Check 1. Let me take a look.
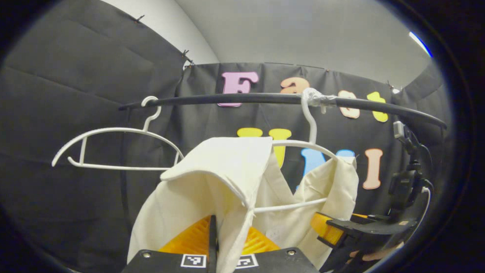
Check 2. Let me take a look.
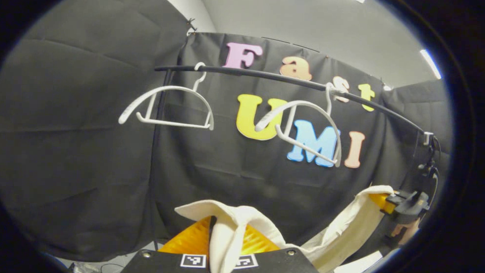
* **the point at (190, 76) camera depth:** 93.5 centimetres
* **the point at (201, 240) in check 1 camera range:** 8.7 centimetres
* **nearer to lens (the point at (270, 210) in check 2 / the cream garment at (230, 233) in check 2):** the cream garment at (230, 233) in check 2
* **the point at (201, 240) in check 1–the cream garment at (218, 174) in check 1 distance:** 5.9 centimetres
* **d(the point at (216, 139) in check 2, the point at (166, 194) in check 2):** 57.0 centimetres
